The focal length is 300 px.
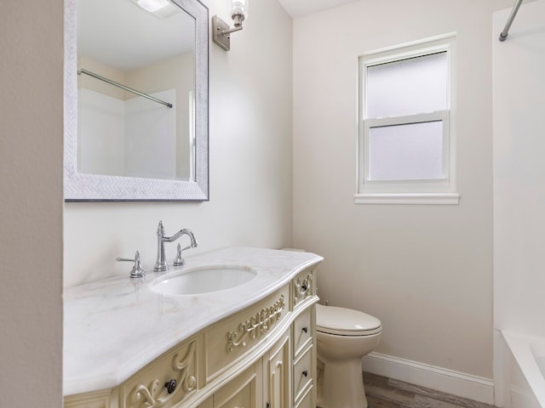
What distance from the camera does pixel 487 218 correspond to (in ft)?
5.94

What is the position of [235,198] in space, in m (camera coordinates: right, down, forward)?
(-0.22, -0.03, 1.73)

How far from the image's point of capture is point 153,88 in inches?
48.5

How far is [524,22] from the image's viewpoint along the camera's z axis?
172 cm

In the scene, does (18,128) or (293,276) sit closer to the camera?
(18,128)

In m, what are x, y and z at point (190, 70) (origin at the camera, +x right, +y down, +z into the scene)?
(-0.38, -0.62, 1.38)

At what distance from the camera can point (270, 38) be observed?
2086mm

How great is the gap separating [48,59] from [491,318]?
232 cm

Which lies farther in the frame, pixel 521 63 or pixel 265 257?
pixel 521 63

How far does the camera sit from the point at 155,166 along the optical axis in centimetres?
123

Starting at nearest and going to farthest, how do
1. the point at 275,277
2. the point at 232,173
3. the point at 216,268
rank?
the point at 275,277
the point at 216,268
the point at 232,173

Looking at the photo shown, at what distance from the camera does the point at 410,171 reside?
210 centimetres

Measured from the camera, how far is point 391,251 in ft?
6.79

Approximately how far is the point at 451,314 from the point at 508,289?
0.35 meters

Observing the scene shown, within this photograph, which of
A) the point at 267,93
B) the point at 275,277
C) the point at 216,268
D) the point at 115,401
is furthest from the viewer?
the point at 267,93

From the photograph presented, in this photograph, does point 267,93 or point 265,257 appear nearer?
point 265,257

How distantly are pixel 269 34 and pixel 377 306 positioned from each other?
206 cm

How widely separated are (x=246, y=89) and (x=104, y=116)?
3.24 ft

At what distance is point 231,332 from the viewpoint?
78 centimetres

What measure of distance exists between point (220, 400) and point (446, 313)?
5.66 ft

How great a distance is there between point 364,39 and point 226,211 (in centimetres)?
162

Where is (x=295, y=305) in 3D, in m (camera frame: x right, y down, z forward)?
(0.09, 0.41, 1.21)

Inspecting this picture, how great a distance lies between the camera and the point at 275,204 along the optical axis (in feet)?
7.09
